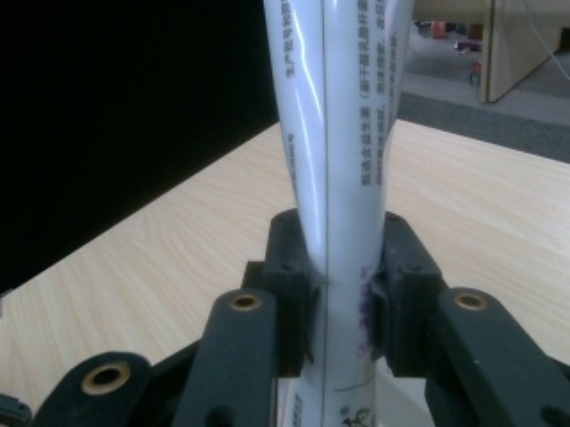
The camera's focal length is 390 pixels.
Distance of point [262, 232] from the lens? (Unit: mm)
438 mm
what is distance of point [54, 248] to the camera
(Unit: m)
0.578 m
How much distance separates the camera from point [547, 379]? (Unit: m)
0.050 m
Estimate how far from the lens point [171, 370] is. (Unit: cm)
6.4 cm
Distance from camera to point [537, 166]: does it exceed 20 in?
no
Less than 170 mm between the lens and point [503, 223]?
no
